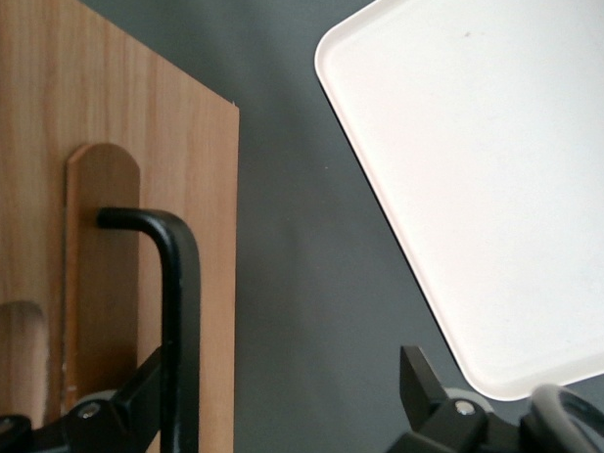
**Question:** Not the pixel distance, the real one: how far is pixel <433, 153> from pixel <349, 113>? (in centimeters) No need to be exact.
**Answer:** 9 cm.

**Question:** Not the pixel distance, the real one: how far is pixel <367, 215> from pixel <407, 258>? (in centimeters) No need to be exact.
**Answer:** 6 cm.

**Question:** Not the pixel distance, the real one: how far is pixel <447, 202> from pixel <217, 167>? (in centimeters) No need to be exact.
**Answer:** 22 cm.

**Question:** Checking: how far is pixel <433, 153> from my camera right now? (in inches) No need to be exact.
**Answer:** 14 in.

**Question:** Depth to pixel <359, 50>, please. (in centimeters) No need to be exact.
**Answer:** 36 cm.

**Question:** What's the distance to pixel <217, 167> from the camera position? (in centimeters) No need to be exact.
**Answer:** 23 cm.

